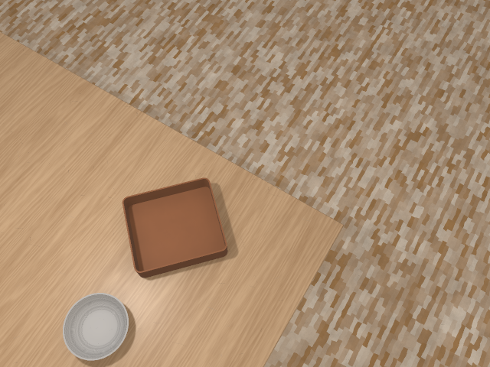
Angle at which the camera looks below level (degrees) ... 65
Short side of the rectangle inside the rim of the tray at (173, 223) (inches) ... 6.4
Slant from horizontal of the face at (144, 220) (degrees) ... 0
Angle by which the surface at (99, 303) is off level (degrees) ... 42
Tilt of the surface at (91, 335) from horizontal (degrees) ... 0
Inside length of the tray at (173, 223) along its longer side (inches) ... 7.1
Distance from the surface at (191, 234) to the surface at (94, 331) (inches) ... 10.4
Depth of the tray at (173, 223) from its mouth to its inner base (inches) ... 1.6
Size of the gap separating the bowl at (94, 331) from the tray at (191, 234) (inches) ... 2.3
